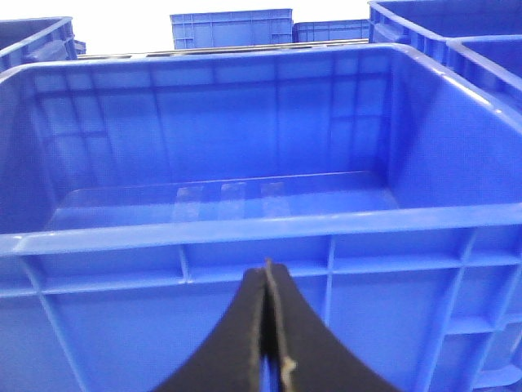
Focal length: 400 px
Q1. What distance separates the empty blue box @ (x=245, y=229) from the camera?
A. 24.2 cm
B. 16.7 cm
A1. B

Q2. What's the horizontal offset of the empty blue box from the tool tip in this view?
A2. left: 0.8 cm

